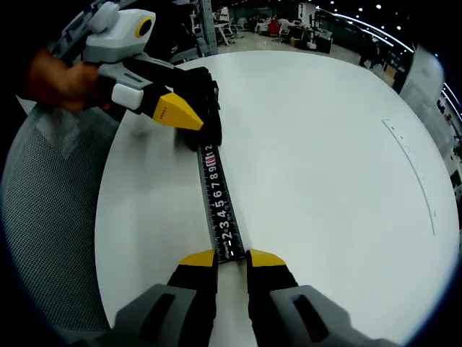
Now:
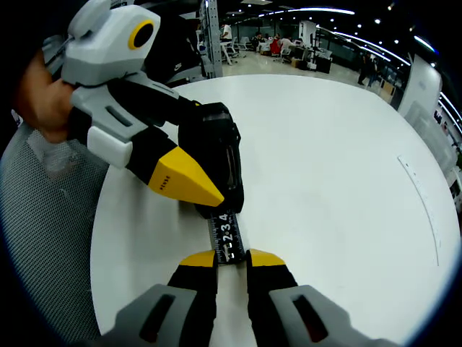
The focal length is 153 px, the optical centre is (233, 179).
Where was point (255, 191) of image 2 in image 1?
[236, 131]
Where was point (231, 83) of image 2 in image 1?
[223, 59]
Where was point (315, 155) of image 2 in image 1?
[290, 108]
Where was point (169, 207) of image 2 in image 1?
[168, 147]
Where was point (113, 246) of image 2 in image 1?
[120, 186]
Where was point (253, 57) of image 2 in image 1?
[251, 37]
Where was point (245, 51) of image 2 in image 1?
[243, 32]
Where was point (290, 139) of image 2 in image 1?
[269, 97]
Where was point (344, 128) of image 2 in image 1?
[324, 91]
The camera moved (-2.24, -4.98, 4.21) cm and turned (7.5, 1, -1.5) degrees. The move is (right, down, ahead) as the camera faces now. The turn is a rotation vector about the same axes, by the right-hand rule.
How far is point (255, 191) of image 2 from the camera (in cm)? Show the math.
Match in image 1: (236, 131)
Lens distortion: small
Without the rotation = (236, 131) rotated by (-7.5, -1, 1.5) degrees = (234, 152)
Shift in y = 152 - 191 = -39 px
Pixels from centre = 152 - 179 = -27 px
Depth = (focal length * move down - pixels from centre * move ahead) / shift = (153 * (-4.98) - (-27) * 4.21) / (-39) = (-761.94 - (-113.67)) / (-39) = -648.27 / (-39) = 16.6 cm
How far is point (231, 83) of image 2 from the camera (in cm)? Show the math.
Match in image 1: (223, 59)
Lens distortion: too large to triangulate
Depth by eye ~ 36.7 cm
